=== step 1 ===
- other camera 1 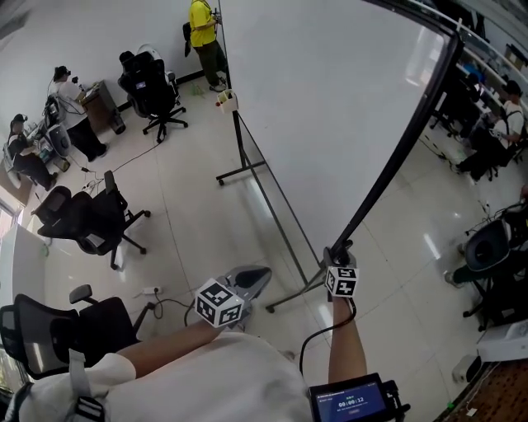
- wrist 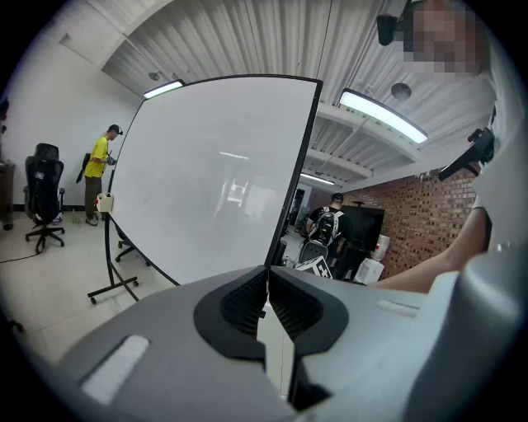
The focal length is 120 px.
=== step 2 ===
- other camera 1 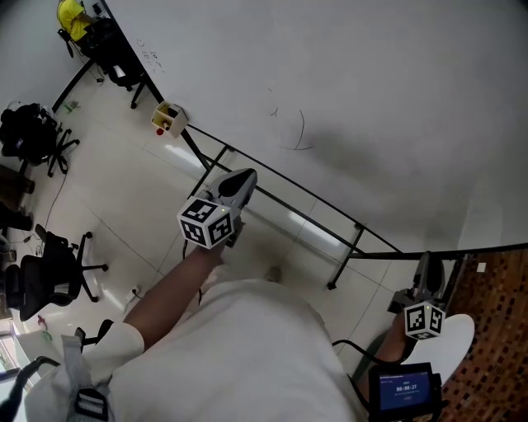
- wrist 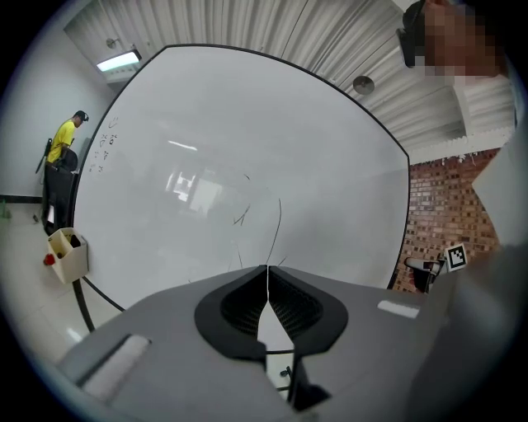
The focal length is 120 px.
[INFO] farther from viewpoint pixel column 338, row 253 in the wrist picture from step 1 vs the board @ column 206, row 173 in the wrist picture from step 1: pixel column 338, row 253 in the wrist picture from step 1
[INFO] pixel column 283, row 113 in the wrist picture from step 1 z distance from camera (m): 0.346
